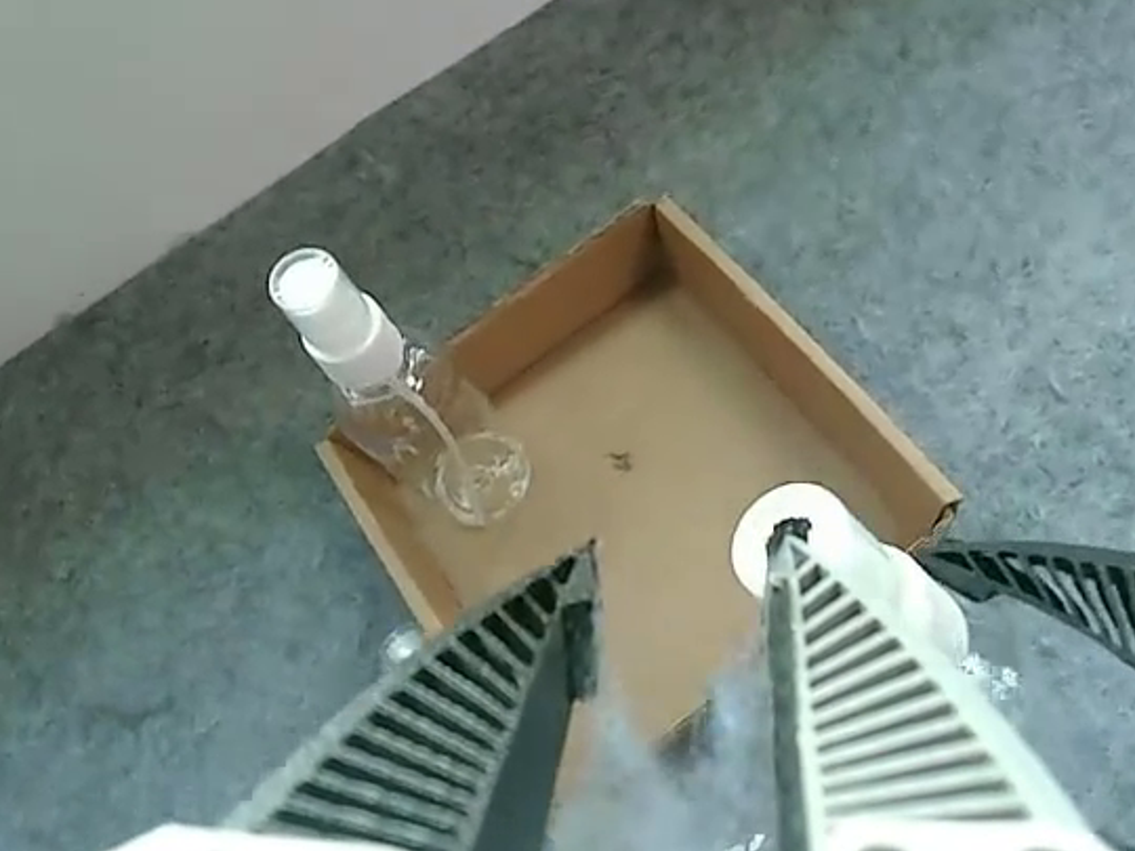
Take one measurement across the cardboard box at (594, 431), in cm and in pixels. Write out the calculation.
Actual size: about 14.2 cm
Endpoints: (498, 305), (750, 636)
Apparent size = sqrt((750 - 498)^2 + (636 - 305)^2) = 416 px
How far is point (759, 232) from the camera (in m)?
0.362
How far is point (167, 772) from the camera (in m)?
0.332
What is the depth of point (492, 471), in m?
0.345
